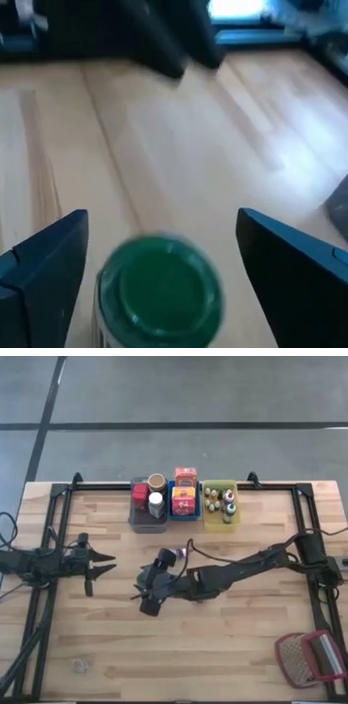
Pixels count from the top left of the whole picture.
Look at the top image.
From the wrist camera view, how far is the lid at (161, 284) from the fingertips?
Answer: about 2.0 cm
